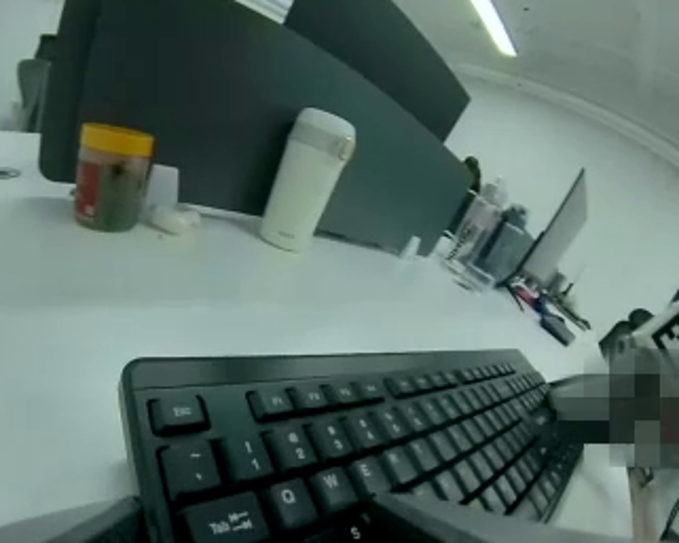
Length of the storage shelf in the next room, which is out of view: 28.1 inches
Work out how far the keyboard seen at (373, 444) is from the camera's viewpoint. [m] A rough figure will do.
=> 0.11 m
What depth does the camera see the spot at (295, 144) at? [m] A rough figure will do.
=> 0.37 m
If you measured from the camera, would the spot at (472, 81) or the spot at (83, 309) be closer?
=> The spot at (83, 309)
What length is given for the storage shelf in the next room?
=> The storage shelf's length is given as 28.1 inches.
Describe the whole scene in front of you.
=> A black keyboard lies in the foreground on a white surface, with a jar and a pale tumbler-like bottle standing behind it against a dark divider. Further back on the right there are more bottles, some clutter and what looks like a monitor. A ceiling light shines above, and part of the right side of the view is pixelated.
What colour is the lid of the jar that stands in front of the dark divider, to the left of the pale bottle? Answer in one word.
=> Yellow
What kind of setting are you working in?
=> An office-like workspace
